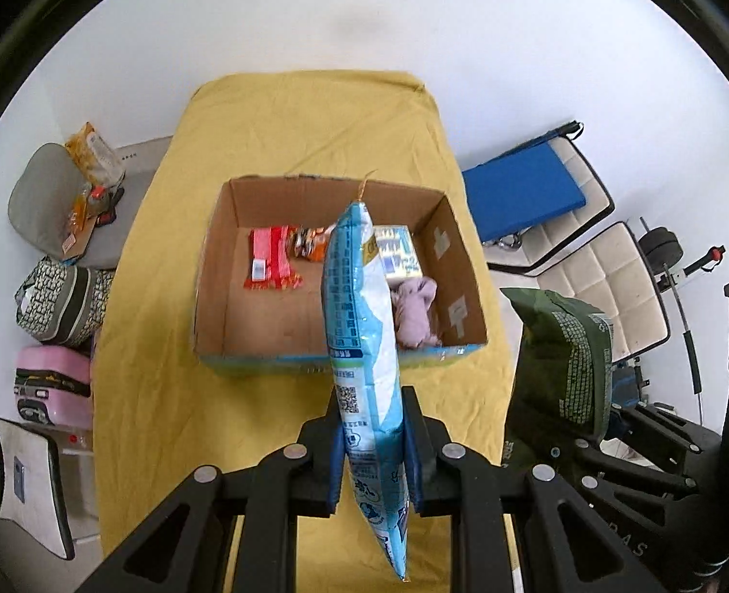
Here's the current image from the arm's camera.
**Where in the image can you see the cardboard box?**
x=224, y=283

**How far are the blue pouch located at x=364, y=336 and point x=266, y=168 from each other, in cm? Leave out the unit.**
56.7

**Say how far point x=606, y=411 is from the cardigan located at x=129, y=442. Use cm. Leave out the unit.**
Not in view.

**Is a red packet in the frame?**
Yes.

